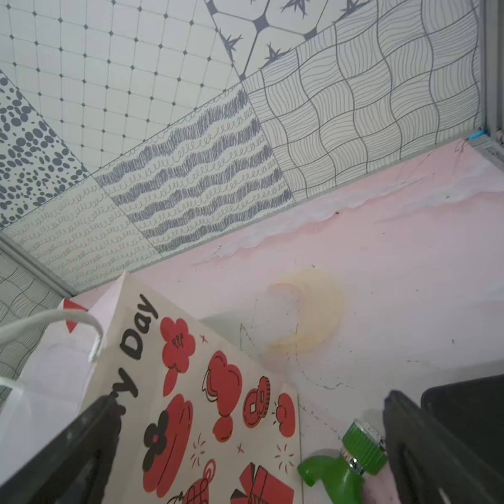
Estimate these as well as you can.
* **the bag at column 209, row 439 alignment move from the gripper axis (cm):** left 3.1, down 14.3
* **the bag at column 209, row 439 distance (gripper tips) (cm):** 16.4
